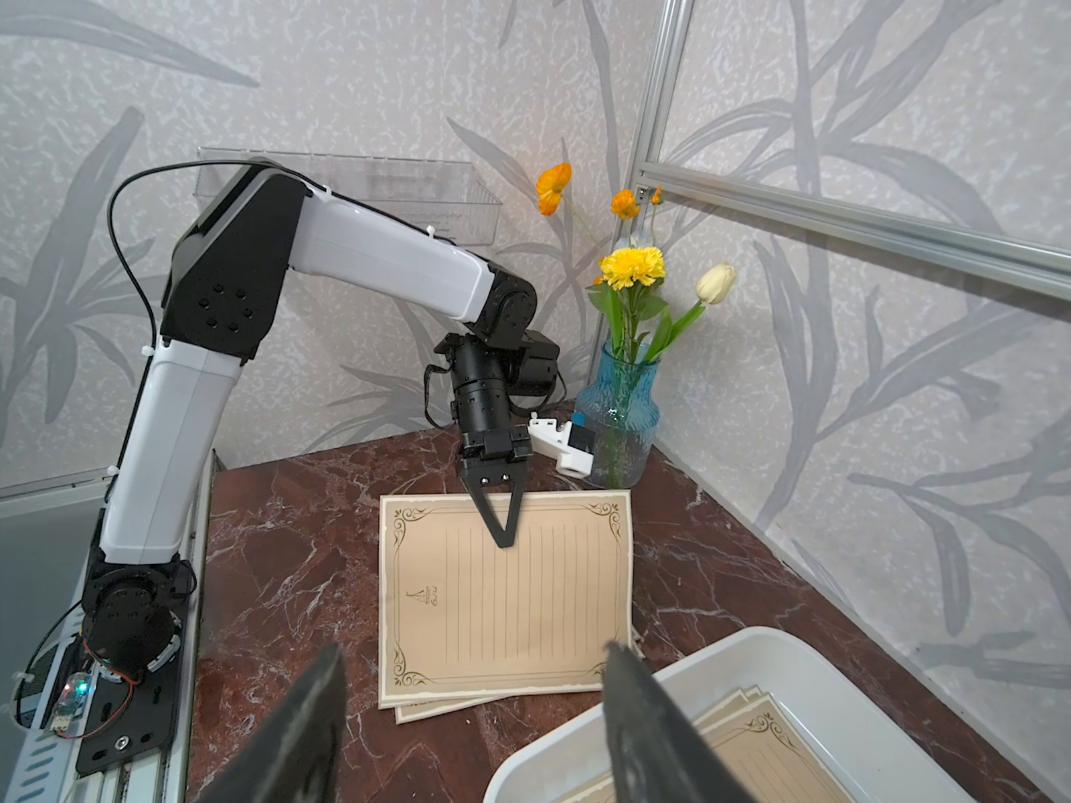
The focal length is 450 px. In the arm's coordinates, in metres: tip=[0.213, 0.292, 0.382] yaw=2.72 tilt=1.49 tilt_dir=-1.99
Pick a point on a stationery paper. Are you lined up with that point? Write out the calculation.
Stationery paper: at (497, 623)
Where the gripper would land if it went straight down: below the picture
Offset right in the picture ≈ 0.037 m
Offset up in the picture ≈ 0.225 m
Picture right, in the arm's axes = (cos(yaw), sin(yaw)) = (cos(2.72), sin(2.72)) = (-0.912, 0.409)
Picture up, in the arm's axes = (-sin(yaw), cos(yaw)) = (-0.409, -0.912)
Move = offset right * picture right + offset up * picture up = 0.037 * (-0.912, 0.409) + 0.225 * (-0.409, -0.912) = (-0.126, -0.190) m
Goal = tip + move = (0.213, 0.292) + (-0.126, -0.190) = (0.087, 0.102) m
Distance to move = sqrt((-0.126)^2 + (-0.190)^2) = 0.228 m
Lined up (within 0.02 m)? 0.228 >= 0.02, so no
